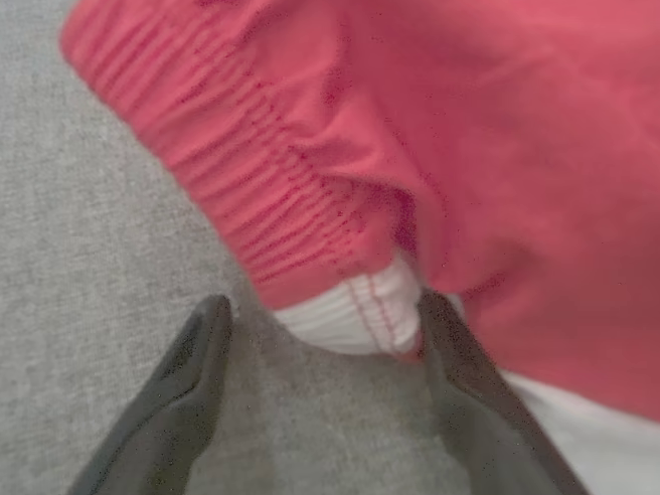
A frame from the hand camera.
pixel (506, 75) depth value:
7 cm
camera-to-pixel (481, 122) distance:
7 cm
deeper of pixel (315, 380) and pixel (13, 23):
Pixel (13, 23)
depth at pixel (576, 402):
9 cm
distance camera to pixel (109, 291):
11 cm
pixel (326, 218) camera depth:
7 cm
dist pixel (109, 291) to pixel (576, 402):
10 cm
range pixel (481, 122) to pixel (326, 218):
3 cm
